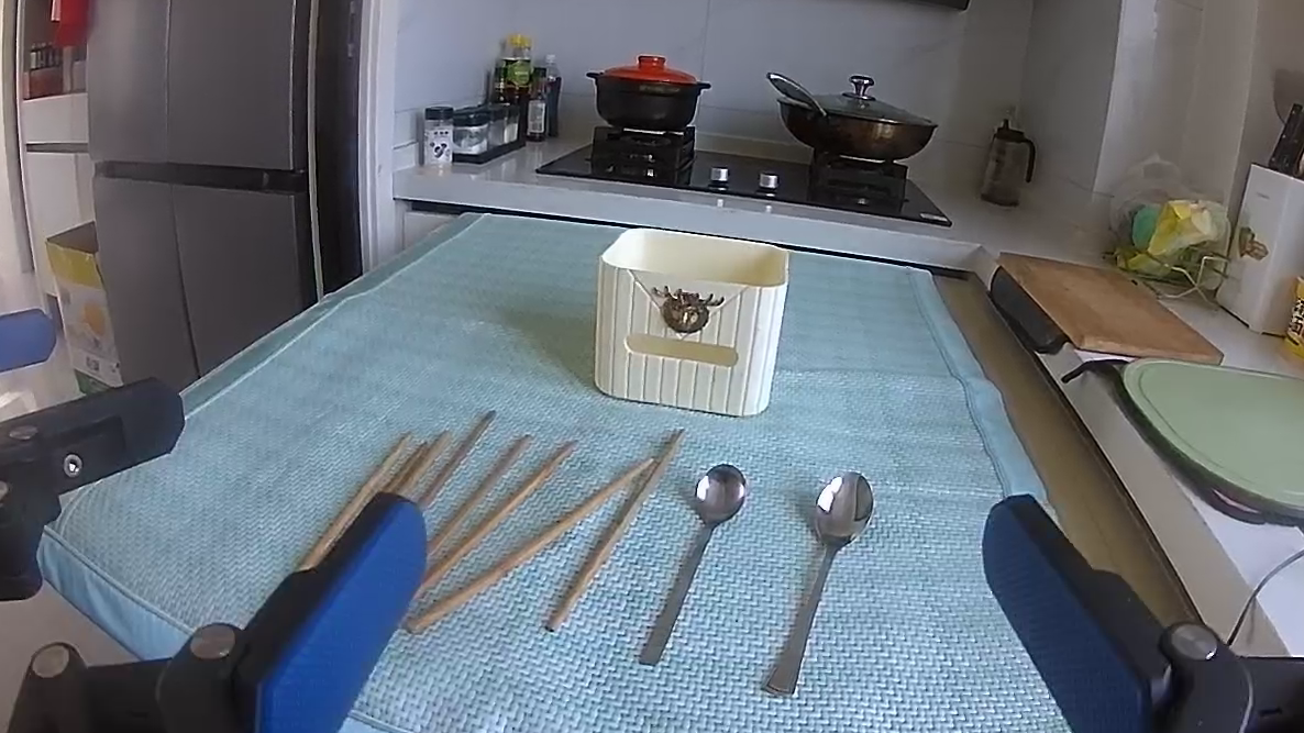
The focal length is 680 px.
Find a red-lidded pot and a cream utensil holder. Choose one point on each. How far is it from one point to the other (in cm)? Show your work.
Red-lidded pot: pixel (648, 93), depth ≈ 127.1 cm
Cream utensil holder: pixel (691, 312), depth ≈ 56.7 cm
Difference across the image ≈ 41.9 cm
Depth difference = 127.1 − 56.7 = 70.4 cm
Distance = √(difference across the image² + depth difference²) = √(41.9² + 70.4²) = 81.9 cm
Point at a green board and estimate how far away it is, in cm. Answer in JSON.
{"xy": [1247, 431], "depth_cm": 46.5}
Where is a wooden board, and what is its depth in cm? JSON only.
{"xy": [1100, 307], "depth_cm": 73.1}
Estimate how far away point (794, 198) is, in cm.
118.8
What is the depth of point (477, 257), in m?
0.92
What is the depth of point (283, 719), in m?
0.06
